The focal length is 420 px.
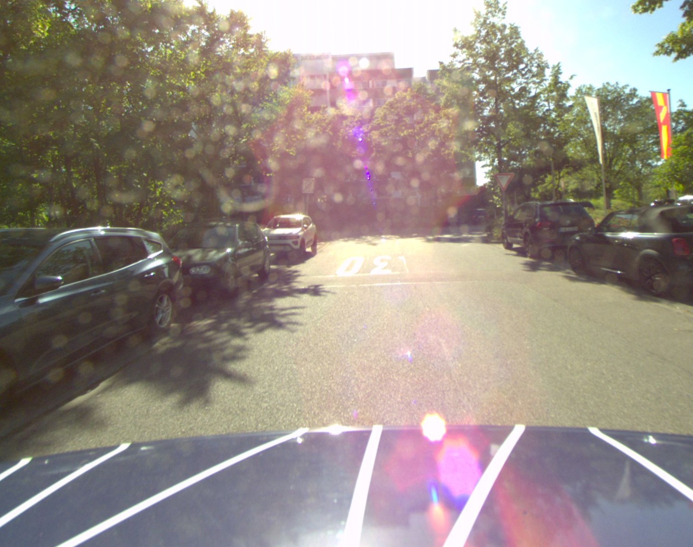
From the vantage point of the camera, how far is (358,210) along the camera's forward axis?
46960mm

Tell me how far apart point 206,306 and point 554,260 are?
9406 millimetres

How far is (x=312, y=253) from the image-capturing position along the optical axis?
17.1 meters

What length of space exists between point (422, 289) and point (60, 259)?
6.22m

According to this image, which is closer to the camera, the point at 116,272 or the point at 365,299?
the point at 116,272

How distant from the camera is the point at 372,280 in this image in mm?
10089

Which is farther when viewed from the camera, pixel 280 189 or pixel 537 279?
pixel 280 189

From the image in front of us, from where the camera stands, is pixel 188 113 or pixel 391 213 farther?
pixel 391 213

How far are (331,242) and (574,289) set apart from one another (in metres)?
14.9

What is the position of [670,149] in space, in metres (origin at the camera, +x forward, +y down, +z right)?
(16.87, -5.39, 14.25)

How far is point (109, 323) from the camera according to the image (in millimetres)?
4931

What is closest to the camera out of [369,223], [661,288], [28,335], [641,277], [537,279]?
[28,335]

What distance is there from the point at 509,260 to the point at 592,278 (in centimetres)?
383

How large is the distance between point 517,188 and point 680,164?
27412 millimetres

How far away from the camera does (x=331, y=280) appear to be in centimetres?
1053

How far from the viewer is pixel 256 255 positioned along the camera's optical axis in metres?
9.82

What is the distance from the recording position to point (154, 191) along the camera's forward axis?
756 inches

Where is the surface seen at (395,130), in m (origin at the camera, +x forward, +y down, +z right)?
(32.69, -11.58, 4.01)

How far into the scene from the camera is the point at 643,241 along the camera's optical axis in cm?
672

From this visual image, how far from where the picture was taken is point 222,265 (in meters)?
7.94

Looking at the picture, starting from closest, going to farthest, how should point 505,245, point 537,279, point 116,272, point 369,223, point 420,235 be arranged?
point 116,272
point 537,279
point 505,245
point 420,235
point 369,223

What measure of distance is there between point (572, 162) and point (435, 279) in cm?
3433

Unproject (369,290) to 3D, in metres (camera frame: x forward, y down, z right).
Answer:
(8.99, 0.33, 0.51)
